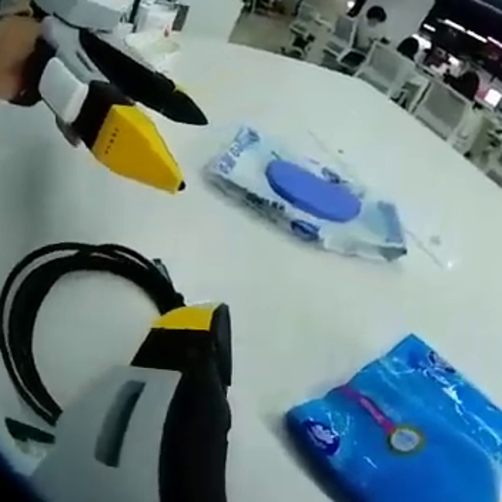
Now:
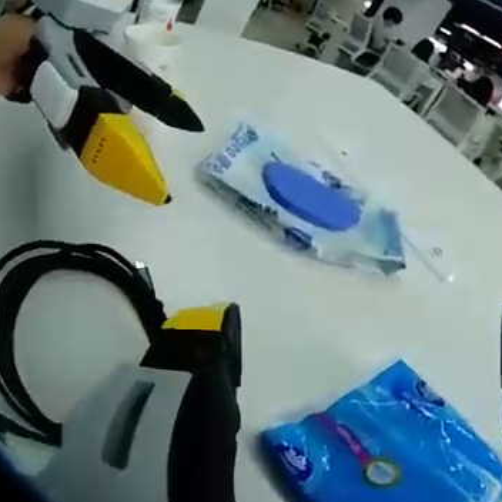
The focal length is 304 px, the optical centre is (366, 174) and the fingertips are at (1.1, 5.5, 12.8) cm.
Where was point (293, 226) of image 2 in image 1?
[299, 218]
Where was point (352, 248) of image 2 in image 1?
[356, 237]
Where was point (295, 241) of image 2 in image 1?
[303, 233]
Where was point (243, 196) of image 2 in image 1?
[249, 192]
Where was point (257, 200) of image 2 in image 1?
[263, 196]
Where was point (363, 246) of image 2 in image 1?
[366, 235]
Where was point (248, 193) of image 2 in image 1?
[255, 189]
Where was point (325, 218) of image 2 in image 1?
[328, 211]
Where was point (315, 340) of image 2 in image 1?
[328, 322]
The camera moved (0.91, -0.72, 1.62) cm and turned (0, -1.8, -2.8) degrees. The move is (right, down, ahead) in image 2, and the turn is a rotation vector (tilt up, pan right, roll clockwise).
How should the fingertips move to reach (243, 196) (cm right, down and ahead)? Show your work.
In image 1: (249, 192)
Lens distortion: too large to triangulate
Estimated depth ≈ 25.1 cm
Right of the camera ≈ -10.8 cm
Down from the camera ≈ 1.9 cm
Offset = (right, down, depth) − fingertips = (-10.8, 1.9, 25.1) − (1.1, 5.5, 12.8) = (-11.9, -3.6, 12.3) cm
Between the fingers? no
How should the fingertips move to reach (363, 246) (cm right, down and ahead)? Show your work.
In image 1: (366, 235)
Lens distortion: small
Corrected for the turn = (366, 235) rotated by (0, 1.8, 2.8) degrees = (373, 235)
Shift in y = 235 − 246 = -11 px
Pixels from centre = 235 − 174 = 61 px
Depth = (focal length × move down − pixels from centre × move ahead) / shift = (304 × (-0.72) − 61 × 1.62) / (-11) = (-218.88 − 98.82) / (-11) = -317.7 / (-11) = 28.9 cm
Right of the camera ≈ -0.3 cm
Down from the camera ≈ 7.0 cm
Offset = (right, down, depth) − fingertips = (-0.3, 7.0, 28.9) − (1.1, 5.5, 12.8) = (-1.4, 1.5, 16.1) cm
Between the fingers? no
